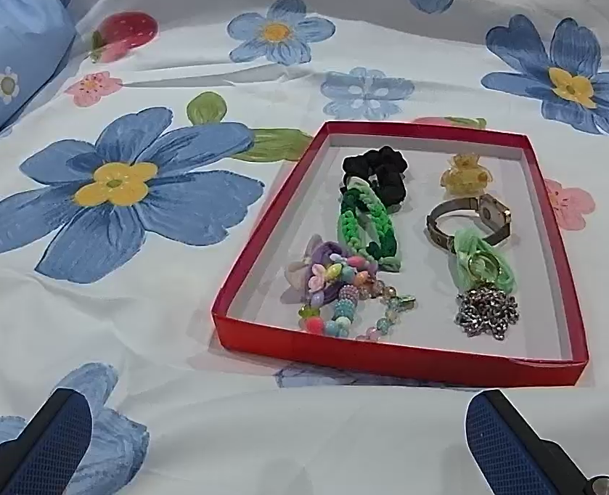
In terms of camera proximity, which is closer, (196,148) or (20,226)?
(20,226)

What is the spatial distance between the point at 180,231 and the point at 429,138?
0.266 meters

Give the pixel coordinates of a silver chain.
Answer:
(486,311)

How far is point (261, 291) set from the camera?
29.7 centimetres

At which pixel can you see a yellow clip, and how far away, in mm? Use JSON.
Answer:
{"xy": [466, 173], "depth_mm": 369}

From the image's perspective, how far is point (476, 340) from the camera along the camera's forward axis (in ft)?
0.824

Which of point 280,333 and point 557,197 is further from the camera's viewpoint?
point 557,197

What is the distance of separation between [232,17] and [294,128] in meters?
0.247

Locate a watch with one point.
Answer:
[469,221]

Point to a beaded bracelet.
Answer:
(345, 297)

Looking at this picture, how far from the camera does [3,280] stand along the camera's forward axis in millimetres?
289

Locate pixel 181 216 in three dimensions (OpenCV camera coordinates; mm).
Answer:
(-102, -26, 361)

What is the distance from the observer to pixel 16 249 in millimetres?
332

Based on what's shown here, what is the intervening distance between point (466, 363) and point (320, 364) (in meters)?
0.080

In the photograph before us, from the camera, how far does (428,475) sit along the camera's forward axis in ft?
0.516

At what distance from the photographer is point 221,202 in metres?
0.376

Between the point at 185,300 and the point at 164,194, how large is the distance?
13.9cm

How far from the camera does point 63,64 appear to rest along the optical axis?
60.1cm

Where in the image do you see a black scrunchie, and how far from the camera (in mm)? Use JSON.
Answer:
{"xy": [376, 173], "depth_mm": 395}

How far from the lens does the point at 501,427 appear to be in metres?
0.090

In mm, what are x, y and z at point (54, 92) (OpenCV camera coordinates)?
(-356, -229, 547)

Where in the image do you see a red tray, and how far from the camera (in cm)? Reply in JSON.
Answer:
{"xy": [396, 356], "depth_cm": 22.2}

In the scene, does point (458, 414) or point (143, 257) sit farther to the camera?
point (143, 257)
